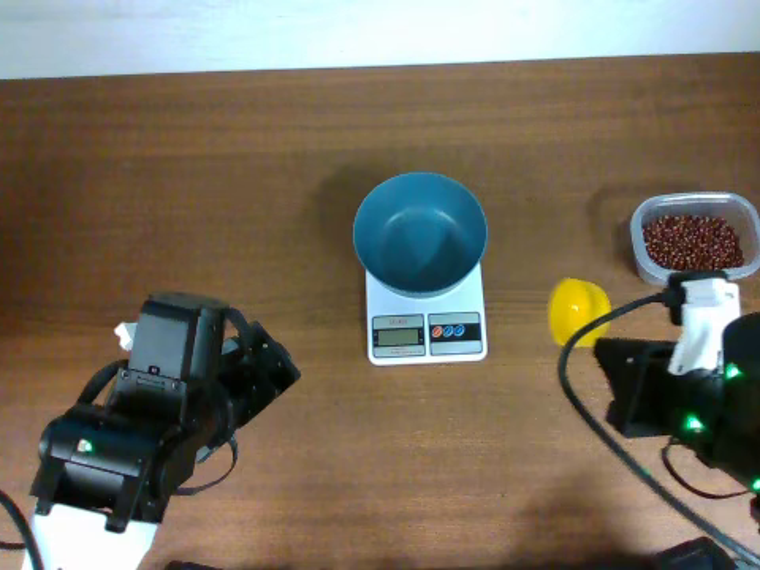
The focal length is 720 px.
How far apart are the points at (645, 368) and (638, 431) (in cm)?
5.5
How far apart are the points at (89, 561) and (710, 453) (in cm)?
41.1
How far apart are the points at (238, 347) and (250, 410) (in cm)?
5.6
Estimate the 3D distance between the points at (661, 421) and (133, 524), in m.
0.375
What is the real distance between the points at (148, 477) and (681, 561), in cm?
51.1
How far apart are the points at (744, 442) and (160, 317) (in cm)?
40.2
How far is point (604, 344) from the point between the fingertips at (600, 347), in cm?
1.1
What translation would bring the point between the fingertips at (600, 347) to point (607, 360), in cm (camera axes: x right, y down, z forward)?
0.1, 0.9, -1.7
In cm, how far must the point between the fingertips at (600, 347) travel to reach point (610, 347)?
2.1
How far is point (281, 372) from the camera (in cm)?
63.9
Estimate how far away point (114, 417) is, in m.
0.464
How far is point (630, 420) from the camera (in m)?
0.541
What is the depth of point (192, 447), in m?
0.495
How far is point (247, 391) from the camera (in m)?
0.623
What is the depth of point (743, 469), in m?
0.477
